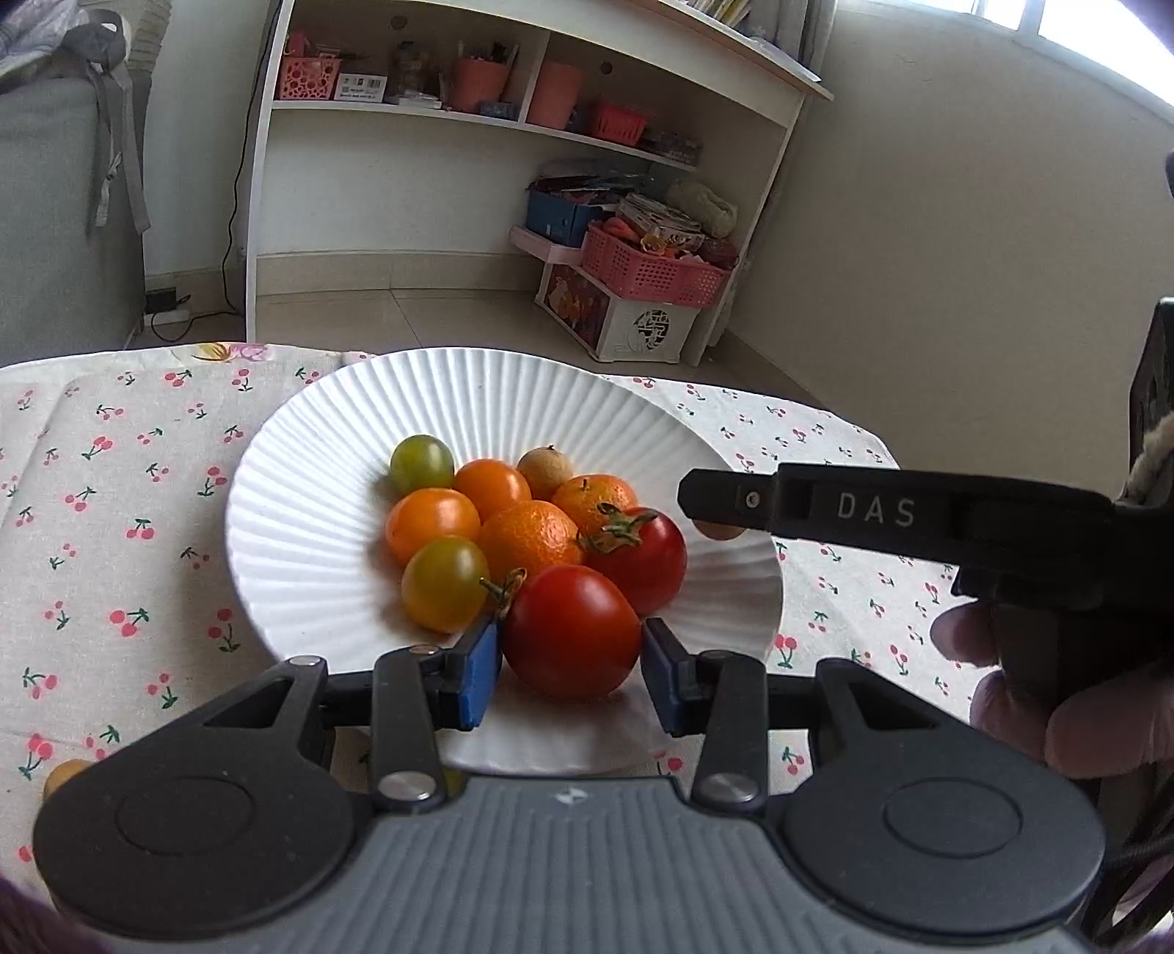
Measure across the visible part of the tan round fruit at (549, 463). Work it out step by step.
True span ≈ 2.0 cm
Endpoints: (529, 484), (561, 452)
Span in the image = √((561 - 529)² + (484 - 452)²) = 45 px
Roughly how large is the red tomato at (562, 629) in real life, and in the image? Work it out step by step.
True span ≈ 3.6 cm
Endpoints: (513, 602), (632, 668)
Span in the image = √((632 - 513)² + (668 - 602)²) = 136 px
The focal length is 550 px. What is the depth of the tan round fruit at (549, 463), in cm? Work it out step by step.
Distance from the camera = focal length × true span / span in the image = 550 × 2.0 / 45 = 24.4 cm
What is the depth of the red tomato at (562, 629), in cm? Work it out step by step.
Distance from the camera = focal length × true span / span in the image = 550 × 3.6 / 136 = 14.6 cm
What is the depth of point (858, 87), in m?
0.775
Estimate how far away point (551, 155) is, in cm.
111.5
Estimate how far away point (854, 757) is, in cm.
6.1
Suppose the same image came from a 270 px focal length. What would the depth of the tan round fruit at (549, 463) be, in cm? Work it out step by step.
Distance from the camera = focal length × true span / span in the image = 270 × 2.0 / 45 = 12.0 cm
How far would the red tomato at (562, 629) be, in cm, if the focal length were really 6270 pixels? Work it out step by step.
Distance from the camera = focal length × true span / span in the image = 6270 × 3.6 / 136 = 166.0 cm
